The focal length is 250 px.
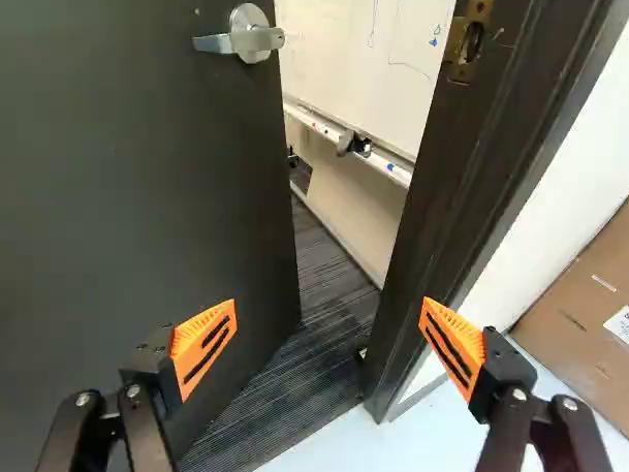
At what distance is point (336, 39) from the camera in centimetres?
93.2

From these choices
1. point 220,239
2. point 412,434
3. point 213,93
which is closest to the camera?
point 213,93

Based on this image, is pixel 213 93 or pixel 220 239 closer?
pixel 213 93

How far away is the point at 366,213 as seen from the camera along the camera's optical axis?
125.9cm

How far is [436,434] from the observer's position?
775 millimetres

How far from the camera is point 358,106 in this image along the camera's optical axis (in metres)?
0.92

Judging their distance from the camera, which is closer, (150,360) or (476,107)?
(150,360)

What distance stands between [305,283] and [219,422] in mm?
683

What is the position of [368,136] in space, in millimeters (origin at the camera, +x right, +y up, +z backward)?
(196, 359, -911)

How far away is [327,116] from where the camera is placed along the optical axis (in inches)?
44.08

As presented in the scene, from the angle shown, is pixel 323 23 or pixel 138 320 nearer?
pixel 138 320

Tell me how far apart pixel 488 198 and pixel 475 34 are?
0.16m

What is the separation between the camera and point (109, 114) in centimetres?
33.3

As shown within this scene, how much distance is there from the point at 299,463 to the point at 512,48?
3.431 feet

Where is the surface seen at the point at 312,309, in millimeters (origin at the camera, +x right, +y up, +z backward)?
(-9, -356, -1180)

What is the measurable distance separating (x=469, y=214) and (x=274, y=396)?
92.5 centimetres

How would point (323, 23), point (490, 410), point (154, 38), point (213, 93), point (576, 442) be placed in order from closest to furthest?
point (576, 442) < point (490, 410) < point (154, 38) < point (213, 93) < point (323, 23)

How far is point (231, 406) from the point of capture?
2.856 feet

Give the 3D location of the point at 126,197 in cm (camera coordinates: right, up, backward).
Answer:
(-28.2, 5.7, -38.5)

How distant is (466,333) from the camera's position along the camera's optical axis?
0.432ft

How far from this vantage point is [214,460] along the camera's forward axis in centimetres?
74.9

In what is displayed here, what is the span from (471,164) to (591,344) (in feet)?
3.38

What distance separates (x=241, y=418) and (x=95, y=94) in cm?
96.7
